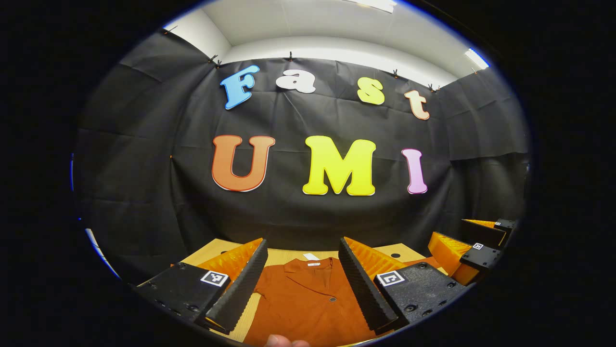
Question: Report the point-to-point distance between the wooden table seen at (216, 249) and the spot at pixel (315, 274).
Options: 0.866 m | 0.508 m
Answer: 0.508 m

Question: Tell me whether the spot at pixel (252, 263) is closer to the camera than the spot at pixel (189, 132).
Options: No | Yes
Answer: Yes

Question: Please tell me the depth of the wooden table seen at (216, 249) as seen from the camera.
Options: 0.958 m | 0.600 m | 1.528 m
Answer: 0.600 m

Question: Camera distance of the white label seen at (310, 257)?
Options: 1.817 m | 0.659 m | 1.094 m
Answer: 0.659 m

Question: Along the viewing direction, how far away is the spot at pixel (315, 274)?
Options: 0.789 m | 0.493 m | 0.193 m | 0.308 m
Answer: 0.493 m

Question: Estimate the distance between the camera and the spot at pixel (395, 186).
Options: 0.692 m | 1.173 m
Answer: 0.692 m

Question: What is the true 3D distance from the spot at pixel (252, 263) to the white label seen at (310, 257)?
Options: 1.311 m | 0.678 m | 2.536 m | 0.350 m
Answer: 0.678 m

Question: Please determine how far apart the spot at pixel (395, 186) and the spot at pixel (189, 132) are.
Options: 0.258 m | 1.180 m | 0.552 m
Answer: 1.180 m

